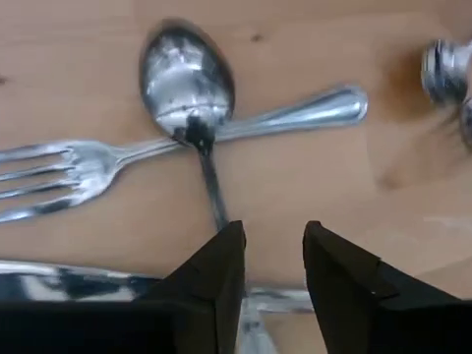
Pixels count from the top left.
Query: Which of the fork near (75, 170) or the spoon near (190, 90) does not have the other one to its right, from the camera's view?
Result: The spoon
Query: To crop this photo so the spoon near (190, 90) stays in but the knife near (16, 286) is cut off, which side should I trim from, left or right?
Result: Left
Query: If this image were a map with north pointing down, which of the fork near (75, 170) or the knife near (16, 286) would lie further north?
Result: The knife
